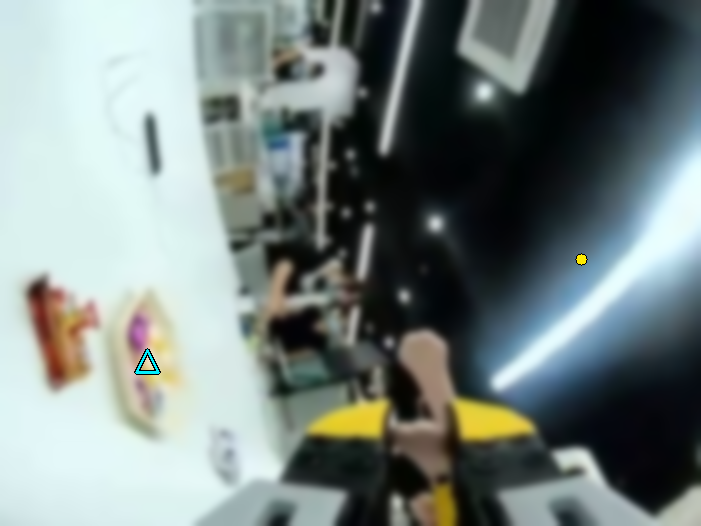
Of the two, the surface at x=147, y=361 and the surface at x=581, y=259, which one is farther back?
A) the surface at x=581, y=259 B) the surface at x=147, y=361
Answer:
A
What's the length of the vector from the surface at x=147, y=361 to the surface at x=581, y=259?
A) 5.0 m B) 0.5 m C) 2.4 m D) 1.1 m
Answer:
C
